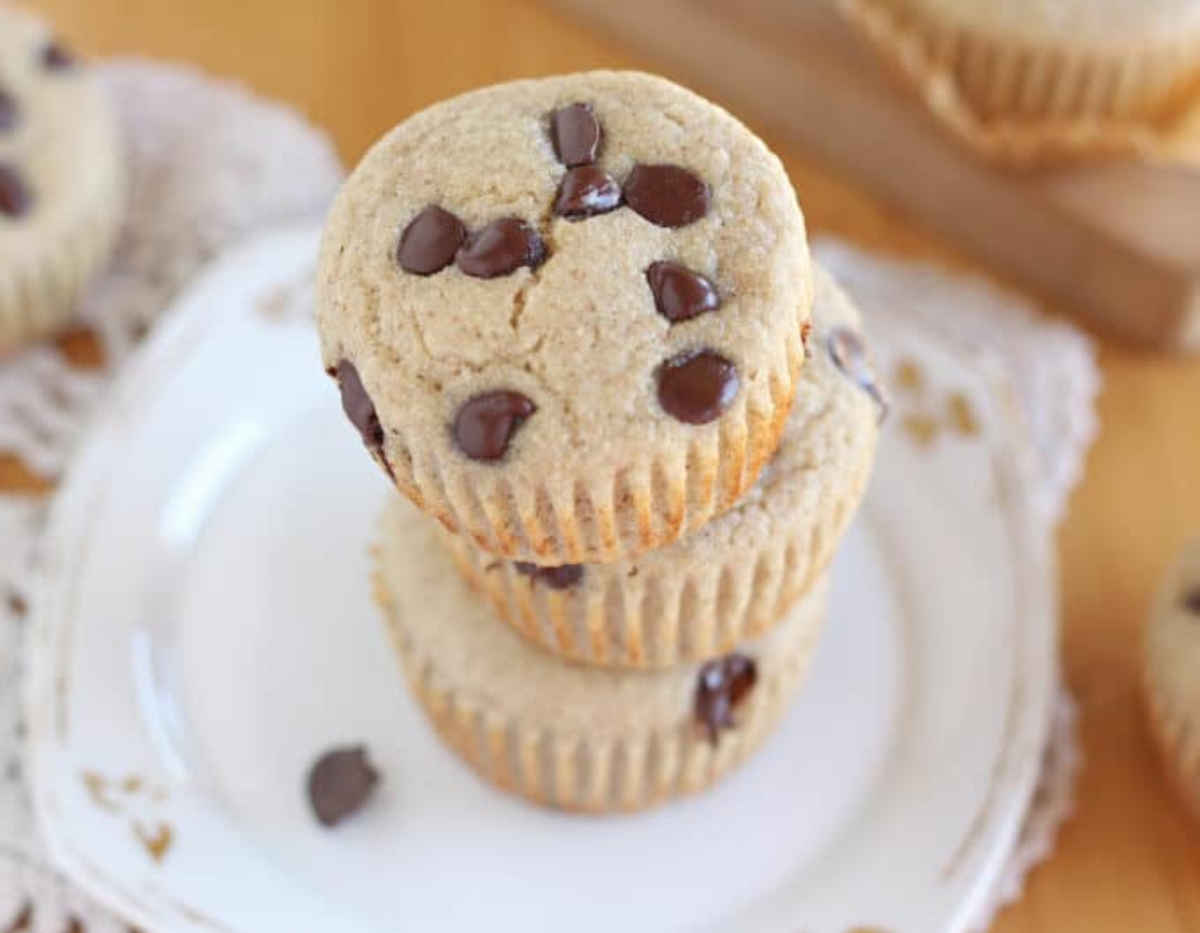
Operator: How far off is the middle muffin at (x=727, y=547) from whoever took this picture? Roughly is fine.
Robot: 332mm
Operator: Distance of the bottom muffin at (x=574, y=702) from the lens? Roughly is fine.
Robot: 354mm
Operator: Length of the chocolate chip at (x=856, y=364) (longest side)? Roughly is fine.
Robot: 16mm
